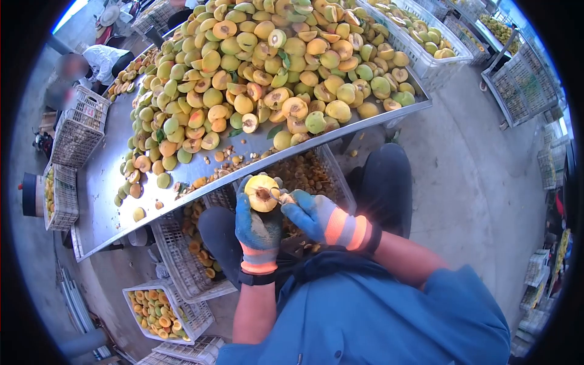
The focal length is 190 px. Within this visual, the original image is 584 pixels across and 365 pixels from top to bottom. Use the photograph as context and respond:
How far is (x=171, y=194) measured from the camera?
21.32 inches

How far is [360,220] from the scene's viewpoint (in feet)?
1.097

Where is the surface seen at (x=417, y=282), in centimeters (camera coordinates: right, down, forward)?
(25.6, 20.0, 28.9)

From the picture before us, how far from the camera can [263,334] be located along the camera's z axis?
0.957 feet

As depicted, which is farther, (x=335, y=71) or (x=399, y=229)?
(x=335, y=71)

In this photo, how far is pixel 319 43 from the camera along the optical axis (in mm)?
421

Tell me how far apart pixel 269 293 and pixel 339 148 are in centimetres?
81.4

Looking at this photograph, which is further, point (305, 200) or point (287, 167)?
point (287, 167)

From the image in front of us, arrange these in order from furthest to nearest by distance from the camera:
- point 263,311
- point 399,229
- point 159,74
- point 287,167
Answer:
point 287,167, point 159,74, point 399,229, point 263,311

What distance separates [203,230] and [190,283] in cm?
53.7

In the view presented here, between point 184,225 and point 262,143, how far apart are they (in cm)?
71.1

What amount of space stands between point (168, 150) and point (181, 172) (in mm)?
89

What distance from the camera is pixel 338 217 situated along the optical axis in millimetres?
326

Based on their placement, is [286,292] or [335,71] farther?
[335,71]

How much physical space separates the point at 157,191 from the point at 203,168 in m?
0.236

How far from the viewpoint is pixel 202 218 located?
0.432 metres

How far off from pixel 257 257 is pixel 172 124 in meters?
0.478

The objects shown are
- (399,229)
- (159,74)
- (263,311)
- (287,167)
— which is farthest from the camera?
(287,167)

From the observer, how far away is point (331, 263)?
0.421 m

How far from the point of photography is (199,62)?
40.6 centimetres

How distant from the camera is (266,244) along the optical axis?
0.333 m

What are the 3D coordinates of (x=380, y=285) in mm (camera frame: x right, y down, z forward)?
(158, 179, 281)

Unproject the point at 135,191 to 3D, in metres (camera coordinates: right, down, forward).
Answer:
(-0.631, 0.015, 0.544)
